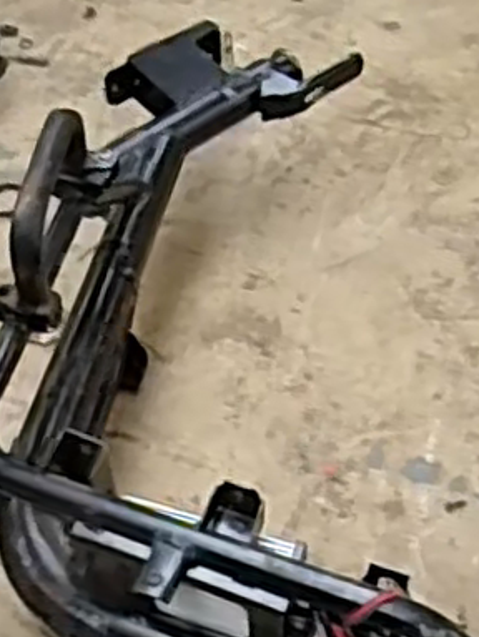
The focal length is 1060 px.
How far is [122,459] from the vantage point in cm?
85.3

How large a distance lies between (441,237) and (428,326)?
11.1 centimetres

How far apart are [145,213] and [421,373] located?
27.1 cm

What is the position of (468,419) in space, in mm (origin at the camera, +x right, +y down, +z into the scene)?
(188, 83, 868)

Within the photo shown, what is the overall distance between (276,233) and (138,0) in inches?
17.07

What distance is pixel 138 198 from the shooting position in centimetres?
85.3

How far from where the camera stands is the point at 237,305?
949 millimetres

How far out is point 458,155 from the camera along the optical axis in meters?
1.080

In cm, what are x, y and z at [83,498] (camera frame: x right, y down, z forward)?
(-8.4, 9.7, 56.9)

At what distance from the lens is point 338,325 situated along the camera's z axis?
0.940 m

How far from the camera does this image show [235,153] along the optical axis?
1.092 meters

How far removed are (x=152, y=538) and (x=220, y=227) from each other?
0.530 metres

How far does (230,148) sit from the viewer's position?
109.7 centimetres

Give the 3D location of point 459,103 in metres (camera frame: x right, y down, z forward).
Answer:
(0.238, -0.232, 1.135)

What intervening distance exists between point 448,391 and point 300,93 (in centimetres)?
29.3

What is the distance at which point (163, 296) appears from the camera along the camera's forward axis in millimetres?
964

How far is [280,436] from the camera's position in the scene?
2.786 ft
